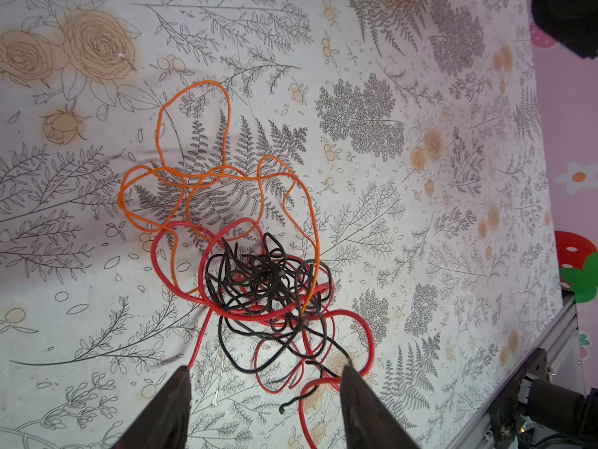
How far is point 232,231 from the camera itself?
0.646 ft

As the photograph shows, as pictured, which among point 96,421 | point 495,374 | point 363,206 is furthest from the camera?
point 495,374

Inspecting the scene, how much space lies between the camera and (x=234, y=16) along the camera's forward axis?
0.680 ft

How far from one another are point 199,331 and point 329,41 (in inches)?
11.05

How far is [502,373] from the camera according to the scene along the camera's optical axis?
1.470 feet

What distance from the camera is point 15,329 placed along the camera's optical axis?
0.394 ft

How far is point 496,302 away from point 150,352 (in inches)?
19.87

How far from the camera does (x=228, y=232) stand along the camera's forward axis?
0.195m

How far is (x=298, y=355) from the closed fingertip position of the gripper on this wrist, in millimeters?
141

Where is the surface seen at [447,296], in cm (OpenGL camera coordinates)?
(19.9, -9.3, -36.7)

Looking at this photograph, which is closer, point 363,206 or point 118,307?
point 118,307

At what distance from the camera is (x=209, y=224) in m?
0.187

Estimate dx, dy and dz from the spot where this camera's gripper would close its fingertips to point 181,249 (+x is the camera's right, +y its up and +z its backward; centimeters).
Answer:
(-7.4, 3.8, -8.3)

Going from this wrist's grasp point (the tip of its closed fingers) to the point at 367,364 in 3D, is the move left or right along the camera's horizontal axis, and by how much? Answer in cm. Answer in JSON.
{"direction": "right", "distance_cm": 6.5}

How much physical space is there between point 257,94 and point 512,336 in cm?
54.9

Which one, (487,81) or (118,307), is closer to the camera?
(118,307)

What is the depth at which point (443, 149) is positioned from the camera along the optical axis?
37.5 centimetres

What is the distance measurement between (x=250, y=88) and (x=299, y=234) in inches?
4.94

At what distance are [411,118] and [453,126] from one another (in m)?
0.095

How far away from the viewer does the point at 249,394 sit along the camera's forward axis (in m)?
0.198

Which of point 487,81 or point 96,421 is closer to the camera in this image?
point 96,421

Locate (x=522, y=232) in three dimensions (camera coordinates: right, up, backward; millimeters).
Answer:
(394, -16, -506)

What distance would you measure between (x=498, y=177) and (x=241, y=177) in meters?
0.454

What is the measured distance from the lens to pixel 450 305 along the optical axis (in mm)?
370

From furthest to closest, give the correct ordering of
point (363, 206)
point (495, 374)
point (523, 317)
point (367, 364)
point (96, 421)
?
point (523, 317) > point (495, 374) > point (363, 206) > point (367, 364) > point (96, 421)

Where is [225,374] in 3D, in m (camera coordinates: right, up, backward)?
(-0.059, -0.111, -0.188)

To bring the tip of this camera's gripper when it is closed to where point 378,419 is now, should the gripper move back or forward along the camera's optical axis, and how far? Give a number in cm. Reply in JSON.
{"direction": "back", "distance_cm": 2.2}
